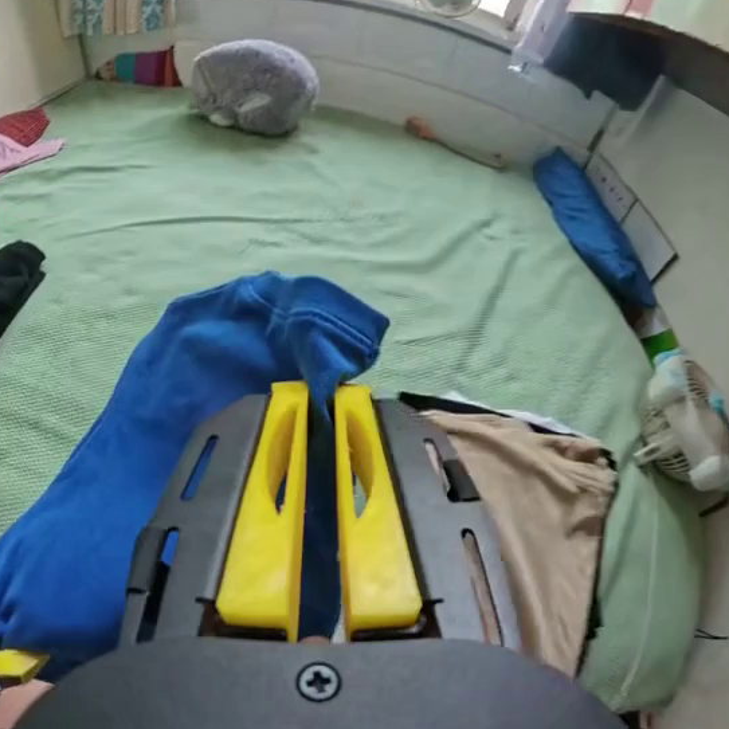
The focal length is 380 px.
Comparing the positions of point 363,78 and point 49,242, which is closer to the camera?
point 49,242

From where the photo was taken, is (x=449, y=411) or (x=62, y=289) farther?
(x=62, y=289)

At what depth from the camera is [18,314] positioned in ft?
1.543

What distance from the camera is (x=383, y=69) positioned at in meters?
1.191

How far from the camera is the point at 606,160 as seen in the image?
1.222m

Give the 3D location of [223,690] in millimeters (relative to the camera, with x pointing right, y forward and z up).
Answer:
(-19, 37, -46)

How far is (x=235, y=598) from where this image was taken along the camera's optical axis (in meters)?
0.057

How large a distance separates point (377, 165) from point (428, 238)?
0.375 metres

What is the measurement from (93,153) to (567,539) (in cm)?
136.5

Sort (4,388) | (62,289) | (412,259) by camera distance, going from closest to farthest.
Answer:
1. (4,388)
2. (62,289)
3. (412,259)

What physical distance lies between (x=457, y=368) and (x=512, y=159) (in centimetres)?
125.7

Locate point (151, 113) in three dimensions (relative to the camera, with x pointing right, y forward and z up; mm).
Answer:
(-725, 1034, 910)

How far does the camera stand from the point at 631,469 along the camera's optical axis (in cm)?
58.3

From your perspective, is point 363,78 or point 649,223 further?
point 363,78

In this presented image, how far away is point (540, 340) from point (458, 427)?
446 mm

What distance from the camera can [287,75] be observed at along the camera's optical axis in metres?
0.891

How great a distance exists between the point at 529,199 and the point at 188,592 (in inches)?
55.54

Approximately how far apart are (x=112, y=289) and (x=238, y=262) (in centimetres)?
23.2

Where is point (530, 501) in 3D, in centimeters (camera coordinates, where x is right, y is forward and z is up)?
(17.9, 36.0, -14.0)

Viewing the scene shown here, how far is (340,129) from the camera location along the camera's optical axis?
118.0cm

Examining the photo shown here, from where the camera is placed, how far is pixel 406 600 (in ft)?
0.194

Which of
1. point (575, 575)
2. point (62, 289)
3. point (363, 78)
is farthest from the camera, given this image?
point (363, 78)

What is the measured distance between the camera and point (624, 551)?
480 millimetres
